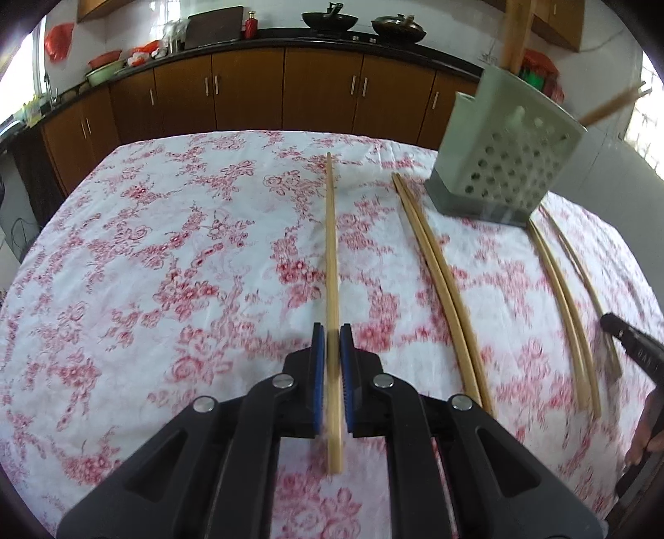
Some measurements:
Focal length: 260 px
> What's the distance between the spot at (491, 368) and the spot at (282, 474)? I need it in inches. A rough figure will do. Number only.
5
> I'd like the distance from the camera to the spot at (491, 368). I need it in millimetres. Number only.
121
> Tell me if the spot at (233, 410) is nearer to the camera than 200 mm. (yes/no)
yes
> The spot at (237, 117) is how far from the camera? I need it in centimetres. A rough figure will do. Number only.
109
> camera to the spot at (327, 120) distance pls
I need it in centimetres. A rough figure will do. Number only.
113
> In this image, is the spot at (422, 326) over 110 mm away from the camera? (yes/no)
yes
